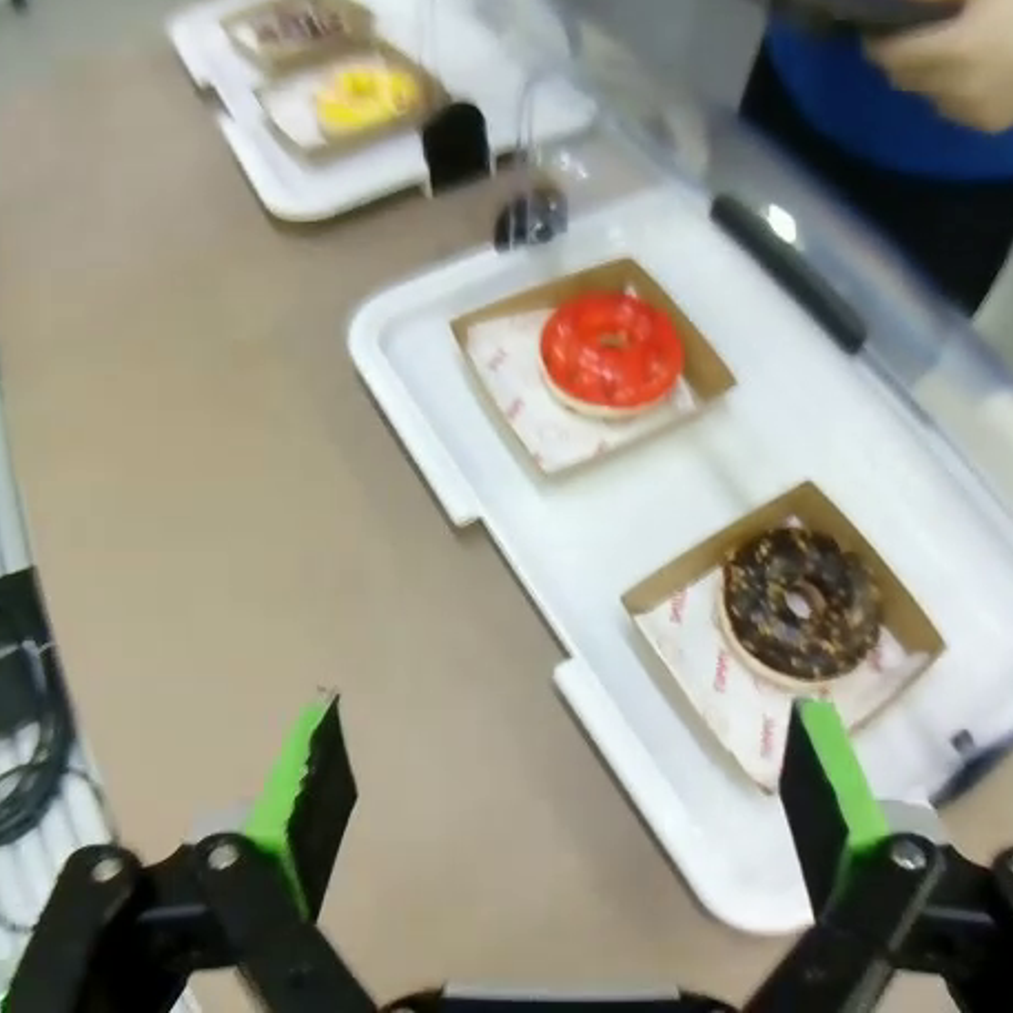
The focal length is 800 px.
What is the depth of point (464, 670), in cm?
43.0
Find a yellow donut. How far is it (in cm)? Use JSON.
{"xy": [362, 98], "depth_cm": 63.6}
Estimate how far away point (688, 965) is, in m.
0.355
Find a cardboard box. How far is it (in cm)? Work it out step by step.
Location: (584, 437)
Edge pixels: (489, 406), (688, 319)
Size in pixels = sqrt((688 - 489)^2 + (406 - 319)^2) = 217 px
Actual size: about 14.3 cm
Depth = focal length * actual size / size in pixels = 800 * 14.3 / 217 = 52.7 cm
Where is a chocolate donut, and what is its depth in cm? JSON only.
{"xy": [801, 601], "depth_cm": 43.2}
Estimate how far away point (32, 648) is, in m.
0.545
